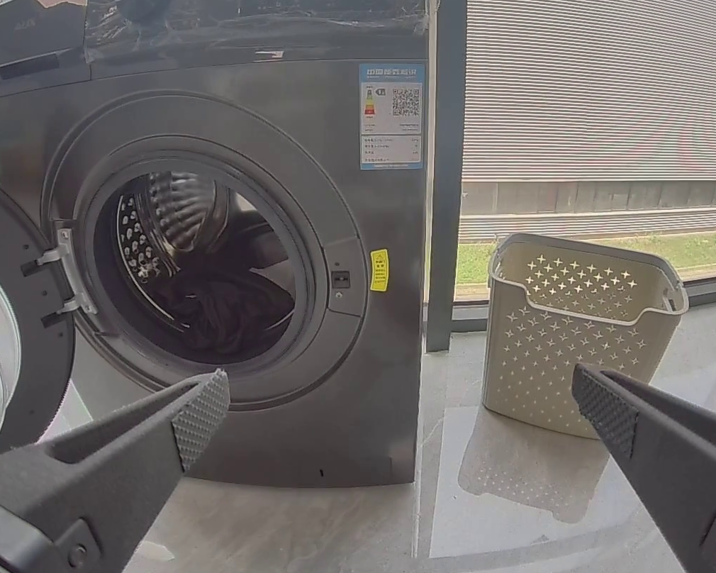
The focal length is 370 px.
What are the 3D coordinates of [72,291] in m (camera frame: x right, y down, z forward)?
(-0.420, 0.030, 0.484)

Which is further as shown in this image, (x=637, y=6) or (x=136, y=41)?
(x=637, y=6)

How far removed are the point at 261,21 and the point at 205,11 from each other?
0.206ft

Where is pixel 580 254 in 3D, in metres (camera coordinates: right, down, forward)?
(0.516, -0.054, 0.775)

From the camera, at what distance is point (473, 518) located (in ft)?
2.072

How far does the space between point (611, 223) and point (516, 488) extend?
0.799m

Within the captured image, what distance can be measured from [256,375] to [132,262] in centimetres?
25.2

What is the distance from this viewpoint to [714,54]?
655 millimetres

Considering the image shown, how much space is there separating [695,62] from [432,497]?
1334 mm

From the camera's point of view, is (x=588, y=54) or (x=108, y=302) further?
(x=588, y=54)

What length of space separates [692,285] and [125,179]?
164.7cm

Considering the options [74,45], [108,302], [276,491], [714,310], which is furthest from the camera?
[714,310]

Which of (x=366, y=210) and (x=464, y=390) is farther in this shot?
(x=464, y=390)

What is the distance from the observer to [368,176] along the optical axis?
1.254 feet

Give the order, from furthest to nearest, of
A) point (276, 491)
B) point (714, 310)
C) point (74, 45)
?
point (714, 310) → point (276, 491) → point (74, 45)

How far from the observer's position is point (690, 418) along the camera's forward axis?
0.201ft

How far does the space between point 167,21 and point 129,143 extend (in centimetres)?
15.0

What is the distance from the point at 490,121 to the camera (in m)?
0.828

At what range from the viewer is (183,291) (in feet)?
1.840

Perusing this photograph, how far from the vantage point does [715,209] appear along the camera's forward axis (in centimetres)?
92.9

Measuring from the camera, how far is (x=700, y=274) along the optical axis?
1047 millimetres

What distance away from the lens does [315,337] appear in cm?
50.4

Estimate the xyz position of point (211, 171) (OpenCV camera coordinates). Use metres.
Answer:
(-0.167, -0.122, 0.387)
